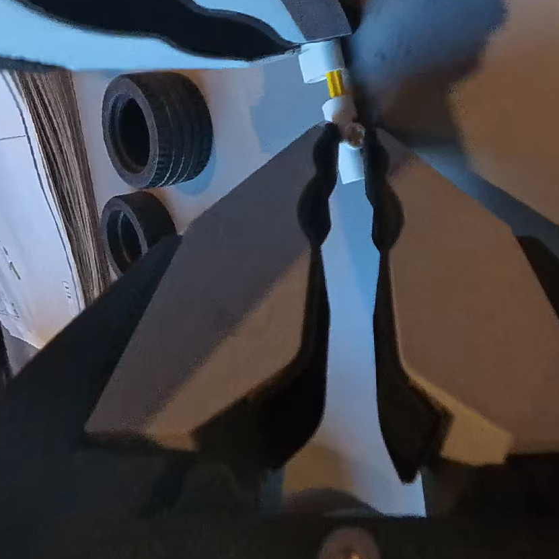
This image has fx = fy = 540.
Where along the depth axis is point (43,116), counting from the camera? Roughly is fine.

~27 centimeters

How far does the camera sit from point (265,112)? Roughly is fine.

~18 centimeters

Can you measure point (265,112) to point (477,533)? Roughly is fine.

~15 centimeters

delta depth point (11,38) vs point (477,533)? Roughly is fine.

~6 centimeters

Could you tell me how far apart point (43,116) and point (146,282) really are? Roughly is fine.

~22 centimeters

